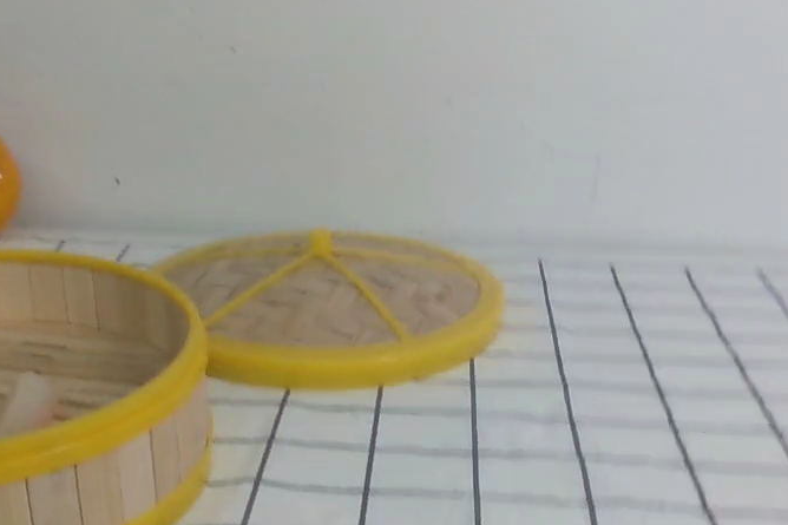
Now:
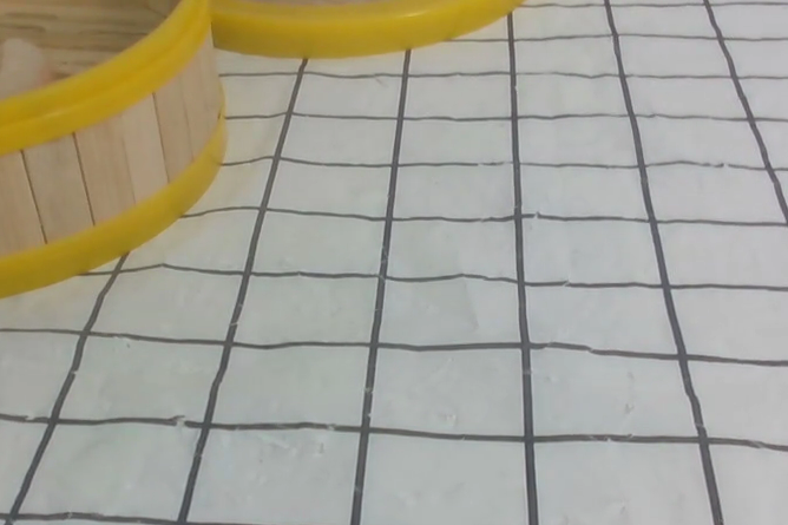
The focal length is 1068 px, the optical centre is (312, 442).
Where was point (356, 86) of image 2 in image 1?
[333, 417]
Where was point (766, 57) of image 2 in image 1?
[701, 409]
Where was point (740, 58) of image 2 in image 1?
[676, 405]
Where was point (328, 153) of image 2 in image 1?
[305, 477]
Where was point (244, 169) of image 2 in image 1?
[227, 489]
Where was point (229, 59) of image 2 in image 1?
[219, 387]
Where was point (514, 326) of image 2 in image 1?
out of view
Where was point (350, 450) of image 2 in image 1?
out of view
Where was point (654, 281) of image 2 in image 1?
out of view
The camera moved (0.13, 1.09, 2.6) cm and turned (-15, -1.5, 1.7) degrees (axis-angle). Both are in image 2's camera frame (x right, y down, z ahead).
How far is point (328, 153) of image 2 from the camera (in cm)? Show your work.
In image 1: (305, 477)
Lens distortion: small
Without the rotation = (305, 477) rotated by (15, 1.5, -1.7) degrees = (330, 193)
Parallax in y = 193 - 153 = 40 px
Pixels from centre = 193 - 442 = -249 px
Depth = (focal length * move down - pixels from centre * move ahead) / parallax = (1068 * 1.09 - (-249) * 2.6) / 40 = (1164.12 - (-647.4)) / 40 = 1811.52 / 40 = 45.3 cm
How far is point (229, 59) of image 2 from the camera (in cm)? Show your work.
In image 1: (219, 387)
Lens distortion: small
Without the rotation = (219, 387) rotated by (15, 1.5, -1.7) degrees = (237, 99)
Parallax in y = 99 - 59 = 40 px
Pixels from centre = 99 - 442 = -343 px
Depth = (focal length * move down - pixels from centre * move ahead) / parallax = (1068 * 1.09 - (-343) * 2.6) / 40 = (1164.12 - (-891.8)) / 40 = 2055.92 / 40 = 51.4 cm
